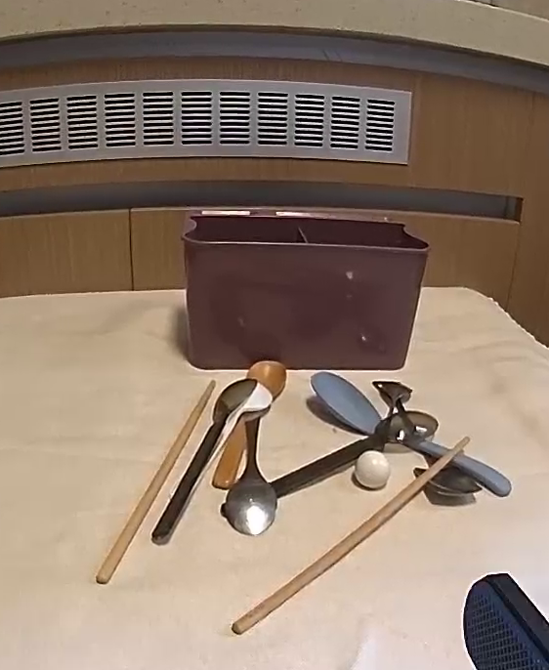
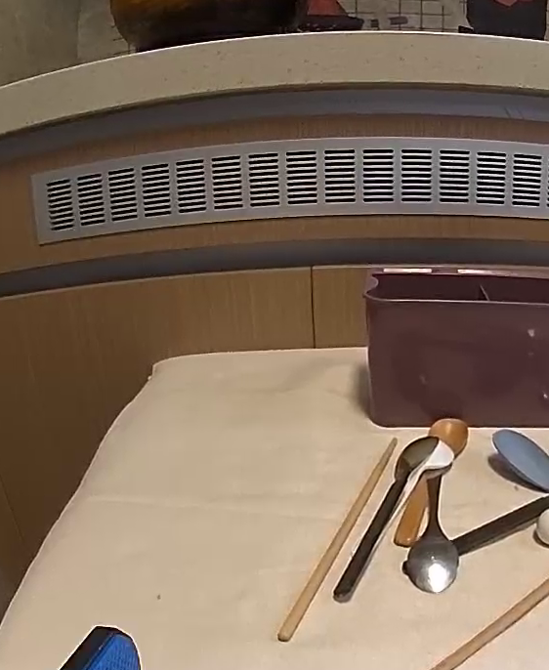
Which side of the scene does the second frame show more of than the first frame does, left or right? left
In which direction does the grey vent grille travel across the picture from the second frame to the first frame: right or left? left
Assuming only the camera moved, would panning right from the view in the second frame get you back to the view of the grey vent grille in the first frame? yes
